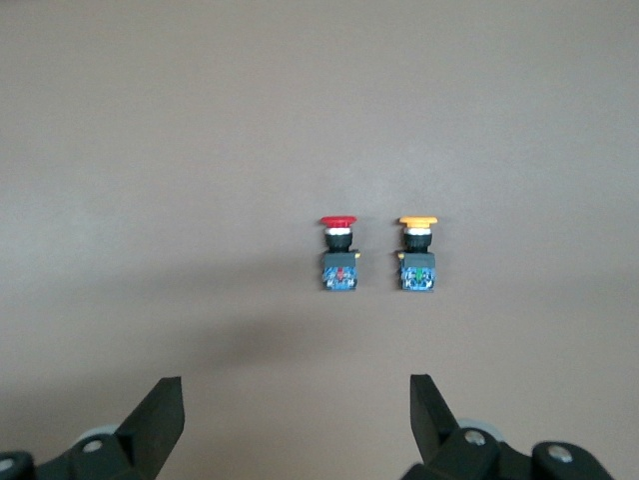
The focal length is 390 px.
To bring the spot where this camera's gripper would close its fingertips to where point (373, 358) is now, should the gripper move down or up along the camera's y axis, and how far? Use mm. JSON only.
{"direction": "down", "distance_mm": 71}

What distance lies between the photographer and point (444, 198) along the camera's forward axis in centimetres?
42.3

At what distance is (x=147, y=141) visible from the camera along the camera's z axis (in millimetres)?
427

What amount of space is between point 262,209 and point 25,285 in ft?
0.939

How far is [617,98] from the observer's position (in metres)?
0.413

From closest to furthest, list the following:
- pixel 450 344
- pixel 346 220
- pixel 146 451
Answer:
pixel 146 451
pixel 346 220
pixel 450 344

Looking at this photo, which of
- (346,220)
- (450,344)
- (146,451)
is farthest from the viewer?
(450,344)

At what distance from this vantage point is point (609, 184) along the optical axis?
1.369 ft

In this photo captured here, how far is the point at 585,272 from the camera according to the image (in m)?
0.422

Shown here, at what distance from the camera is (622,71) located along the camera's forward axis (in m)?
0.412

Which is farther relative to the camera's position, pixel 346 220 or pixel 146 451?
pixel 346 220

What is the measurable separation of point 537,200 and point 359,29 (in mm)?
269

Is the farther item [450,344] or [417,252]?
[450,344]

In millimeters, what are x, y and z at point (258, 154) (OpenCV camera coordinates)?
(-70, -96, 425)

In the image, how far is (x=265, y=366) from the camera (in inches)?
17.14

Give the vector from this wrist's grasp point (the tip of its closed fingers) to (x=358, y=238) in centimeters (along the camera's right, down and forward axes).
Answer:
(5.2, -6.3, 26.4)

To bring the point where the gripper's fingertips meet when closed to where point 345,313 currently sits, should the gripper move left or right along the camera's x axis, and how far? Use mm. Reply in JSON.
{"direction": "right", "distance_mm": 38}

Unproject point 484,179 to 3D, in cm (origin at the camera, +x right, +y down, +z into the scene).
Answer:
(17.8, -6.8, 42.0)

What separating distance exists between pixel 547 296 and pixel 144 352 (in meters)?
0.457

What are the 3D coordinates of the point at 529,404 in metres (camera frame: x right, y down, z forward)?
(0.233, 0.183, 0.430)

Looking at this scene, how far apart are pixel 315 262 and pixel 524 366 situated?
10.29 inches

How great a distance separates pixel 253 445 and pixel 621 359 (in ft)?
1.392

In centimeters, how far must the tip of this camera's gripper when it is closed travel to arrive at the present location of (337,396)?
29.6

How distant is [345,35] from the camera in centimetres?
41.7

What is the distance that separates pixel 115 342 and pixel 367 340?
287 mm

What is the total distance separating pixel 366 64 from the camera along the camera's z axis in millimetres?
418
